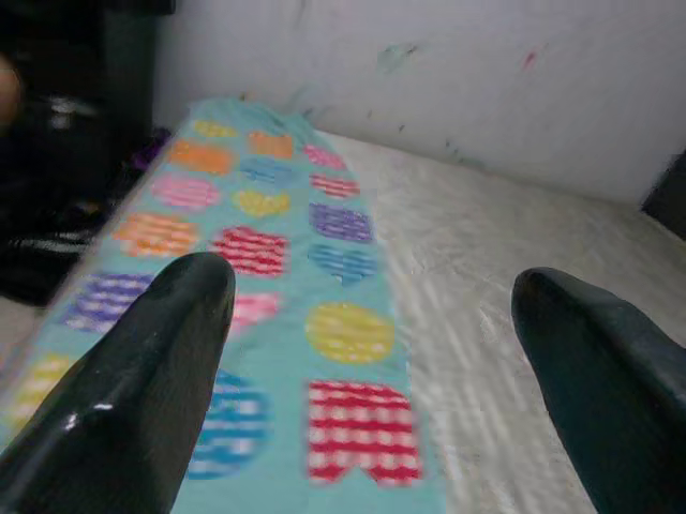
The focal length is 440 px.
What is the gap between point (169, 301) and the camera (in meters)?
0.075

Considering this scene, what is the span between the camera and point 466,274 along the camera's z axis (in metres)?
0.903

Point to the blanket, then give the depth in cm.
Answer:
(258, 258), 74.3 cm

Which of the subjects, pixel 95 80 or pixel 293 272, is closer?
pixel 293 272

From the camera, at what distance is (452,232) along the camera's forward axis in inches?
41.27

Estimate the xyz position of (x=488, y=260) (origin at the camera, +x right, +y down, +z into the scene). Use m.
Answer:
(0.317, 0.008, 0.981)

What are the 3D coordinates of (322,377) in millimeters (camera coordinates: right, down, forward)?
(-33, 157, 570)

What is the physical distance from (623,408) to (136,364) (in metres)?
0.072

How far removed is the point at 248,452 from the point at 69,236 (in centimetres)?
86.8

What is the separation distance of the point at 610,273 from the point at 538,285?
1.216m

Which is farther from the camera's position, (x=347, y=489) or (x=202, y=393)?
(x=347, y=489)

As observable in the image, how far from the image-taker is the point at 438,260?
3.010ft

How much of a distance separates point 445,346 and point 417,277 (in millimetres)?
178

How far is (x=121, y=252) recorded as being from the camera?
0.660 m

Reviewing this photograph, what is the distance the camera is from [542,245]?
1.149m

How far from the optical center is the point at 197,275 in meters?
0.086

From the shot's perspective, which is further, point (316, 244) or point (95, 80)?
point (95, 80)

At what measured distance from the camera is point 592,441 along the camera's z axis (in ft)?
0.242
